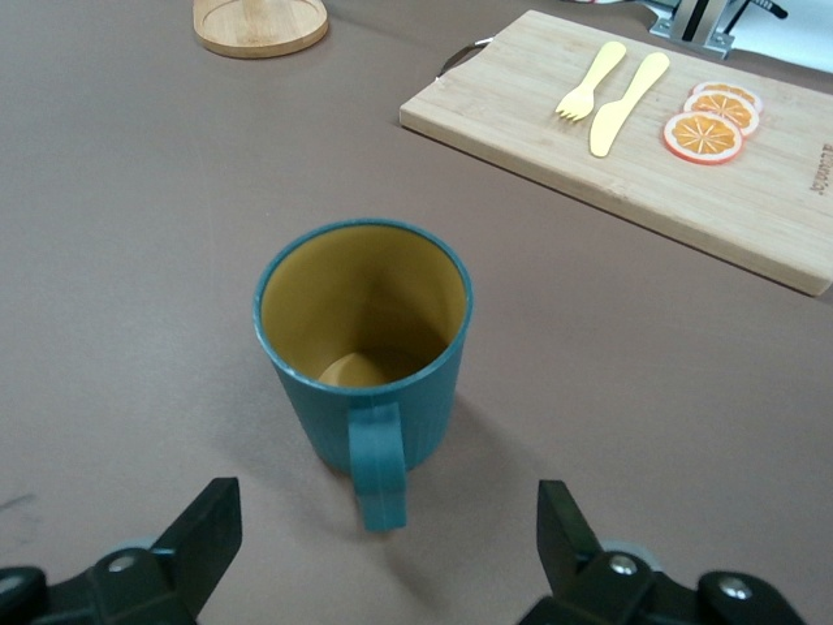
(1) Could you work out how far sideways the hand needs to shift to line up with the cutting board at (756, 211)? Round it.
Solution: 24 cm right
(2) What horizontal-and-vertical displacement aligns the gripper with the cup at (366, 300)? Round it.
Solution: 2 cm left; 6 cm up
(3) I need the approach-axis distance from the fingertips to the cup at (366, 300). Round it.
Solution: 9 cm
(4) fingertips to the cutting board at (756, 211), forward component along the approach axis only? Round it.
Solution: 19 cm
